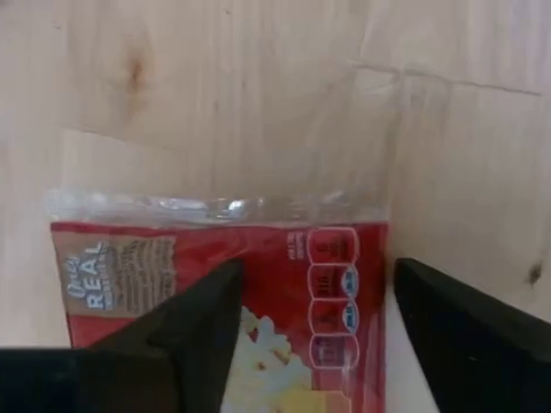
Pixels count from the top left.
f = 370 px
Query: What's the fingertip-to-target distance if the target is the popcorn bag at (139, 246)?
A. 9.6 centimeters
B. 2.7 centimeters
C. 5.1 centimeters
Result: C. 5.1 centimeters
